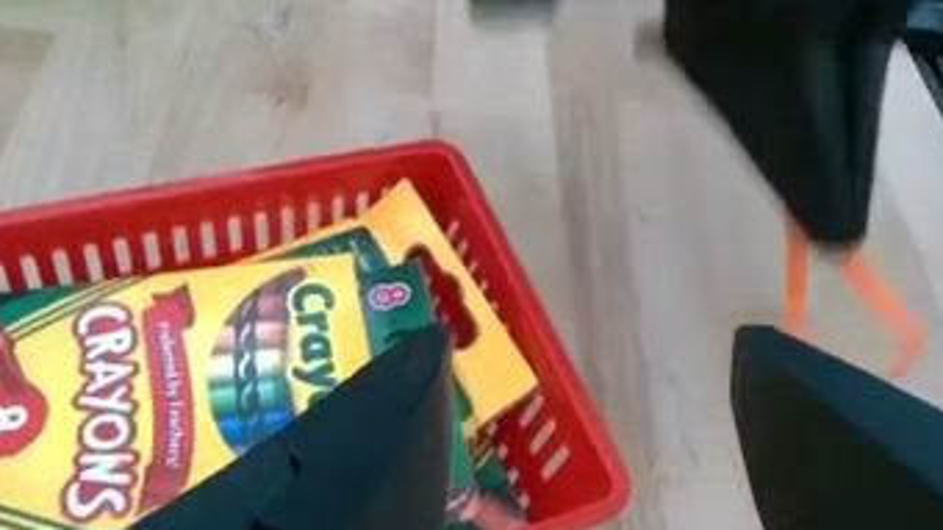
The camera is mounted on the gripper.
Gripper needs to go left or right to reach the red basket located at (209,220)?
Going by the photo, left.
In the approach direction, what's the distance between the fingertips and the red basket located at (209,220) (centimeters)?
11.8 cm along the approach axis.
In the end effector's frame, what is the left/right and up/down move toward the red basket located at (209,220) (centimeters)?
Move 8.9 cm to the left and 2.9 cm down.
